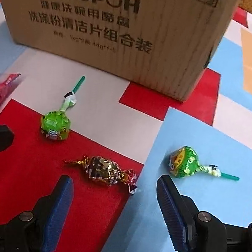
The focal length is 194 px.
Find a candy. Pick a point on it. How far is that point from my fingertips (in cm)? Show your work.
Where the fingertips would meet: pixel (116, 180), depth ≈ 12.9 cm
Candy: pixel (103, 169), depth ≈ 14.0 cm
Ahead = object depth - fingertip depth = 14.0 - 12.9 = 1.1 cm
Right of the fingertips ≈ -0.9 cm
Down from the fingertips ≈ -0.6 cm
Total distance = √(ahead² + right² + down²) = √(1.1² + (-0.9)² + (-0.6)²) = 1.5 cm
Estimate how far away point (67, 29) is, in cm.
16.5
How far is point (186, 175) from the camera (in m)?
0.138
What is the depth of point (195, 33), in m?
0.114
